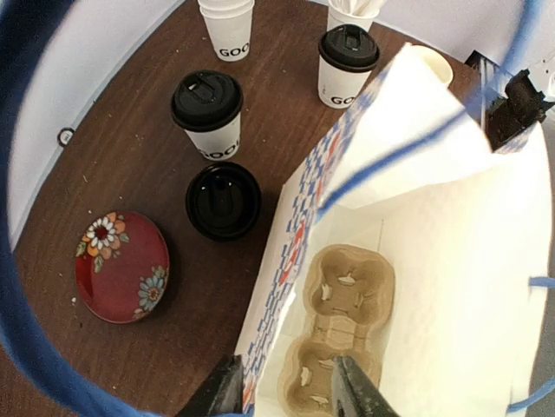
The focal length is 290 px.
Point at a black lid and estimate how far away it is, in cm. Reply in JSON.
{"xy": [224, 197], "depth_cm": 33.5}
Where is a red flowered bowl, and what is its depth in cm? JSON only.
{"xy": [122, 258], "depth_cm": 36.4}
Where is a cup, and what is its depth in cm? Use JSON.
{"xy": [349, 52], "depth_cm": 33.6}
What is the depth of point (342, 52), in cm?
33.6
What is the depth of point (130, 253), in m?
0.367
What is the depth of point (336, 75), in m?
0.369
